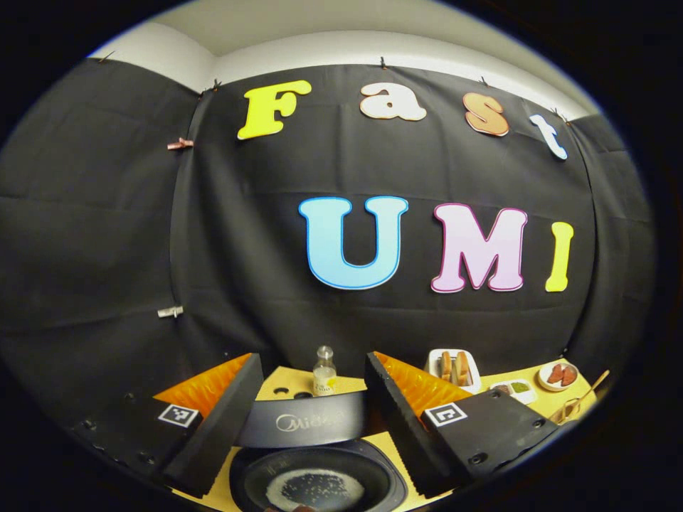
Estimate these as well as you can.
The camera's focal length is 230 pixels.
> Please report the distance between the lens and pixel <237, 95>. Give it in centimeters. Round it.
Approximately 74 centimeters.
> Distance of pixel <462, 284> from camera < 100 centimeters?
yes
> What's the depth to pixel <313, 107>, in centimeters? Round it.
I'd say 70 centimeters.
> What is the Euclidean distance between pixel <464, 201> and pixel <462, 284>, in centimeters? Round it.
My estimate is 29 centimeters.
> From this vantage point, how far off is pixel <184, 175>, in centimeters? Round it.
Approximately 71 centimeters.
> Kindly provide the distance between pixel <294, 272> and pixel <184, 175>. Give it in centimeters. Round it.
My estimate is 66 centimeters.
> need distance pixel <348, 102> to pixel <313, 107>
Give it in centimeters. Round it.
approx 14 centimeters
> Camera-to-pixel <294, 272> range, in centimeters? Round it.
About 70 centimeters.
